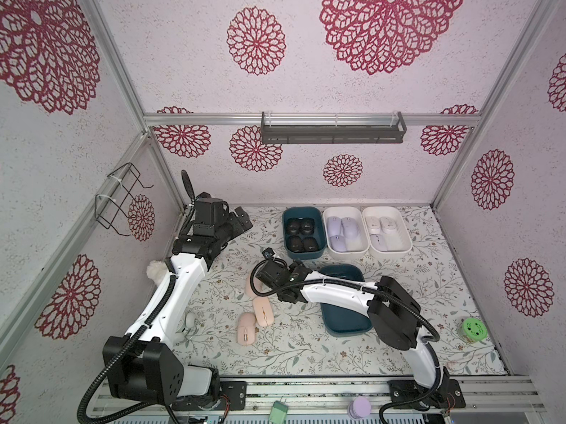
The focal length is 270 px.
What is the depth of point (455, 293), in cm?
96.1
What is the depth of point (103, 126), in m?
0.778
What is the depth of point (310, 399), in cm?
75.2
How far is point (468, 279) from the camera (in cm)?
104.3
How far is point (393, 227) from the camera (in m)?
1.124
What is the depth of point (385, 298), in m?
0.572
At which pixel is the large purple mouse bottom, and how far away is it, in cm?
(351, 226), 112.1 cm
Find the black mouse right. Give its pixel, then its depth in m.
(291, 225), 1.130 m
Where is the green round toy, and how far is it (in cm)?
(473, 329), 83.0 cm
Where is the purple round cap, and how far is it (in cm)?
(359, 407), 65.8 cm
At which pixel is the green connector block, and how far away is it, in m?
(279, 410), 0.711 m
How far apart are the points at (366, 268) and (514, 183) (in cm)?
54.2
